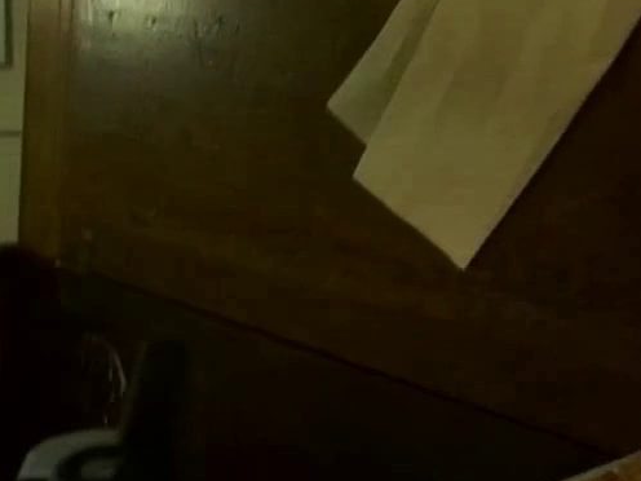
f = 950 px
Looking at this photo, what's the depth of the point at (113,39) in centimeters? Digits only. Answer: 64.9
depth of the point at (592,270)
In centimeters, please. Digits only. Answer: 43.2
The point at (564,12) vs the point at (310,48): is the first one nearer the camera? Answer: yep
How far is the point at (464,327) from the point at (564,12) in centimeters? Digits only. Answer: 15.9
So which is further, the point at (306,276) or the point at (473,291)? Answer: point at (306,276)
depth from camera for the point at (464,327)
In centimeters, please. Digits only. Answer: 48.1
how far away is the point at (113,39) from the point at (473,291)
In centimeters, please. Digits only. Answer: 32.4
